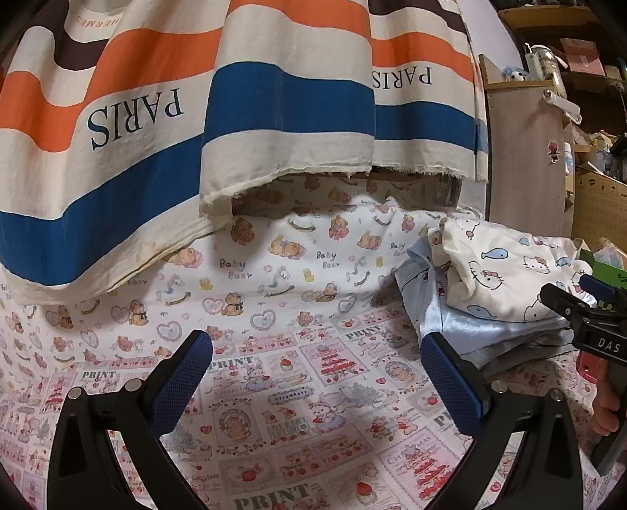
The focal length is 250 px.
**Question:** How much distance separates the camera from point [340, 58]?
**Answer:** Maybe 214 mm.

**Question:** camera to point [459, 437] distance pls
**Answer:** That's 138 mm.

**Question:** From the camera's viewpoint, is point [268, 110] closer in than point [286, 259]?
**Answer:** yes

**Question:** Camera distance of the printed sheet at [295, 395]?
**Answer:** 208 mm or so.

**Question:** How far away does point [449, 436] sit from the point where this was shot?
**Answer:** Maybe 142 mm.

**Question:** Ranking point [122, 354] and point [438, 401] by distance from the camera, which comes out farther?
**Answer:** Point [122, 354] lies farther out.

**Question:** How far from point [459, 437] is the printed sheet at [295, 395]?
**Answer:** The distance is about 158 mm.

